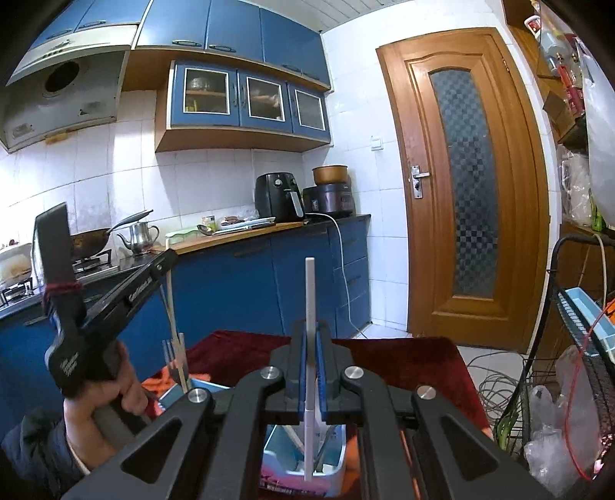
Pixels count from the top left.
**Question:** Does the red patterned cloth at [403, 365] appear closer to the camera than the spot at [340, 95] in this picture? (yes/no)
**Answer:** Yes

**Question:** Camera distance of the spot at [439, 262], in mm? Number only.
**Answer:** 1151

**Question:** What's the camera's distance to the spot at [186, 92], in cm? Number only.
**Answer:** 75.4

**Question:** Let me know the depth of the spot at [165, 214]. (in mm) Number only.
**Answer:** 1052

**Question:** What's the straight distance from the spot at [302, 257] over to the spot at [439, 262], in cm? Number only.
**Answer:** 74.6

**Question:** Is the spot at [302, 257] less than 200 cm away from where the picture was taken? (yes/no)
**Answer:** Yes

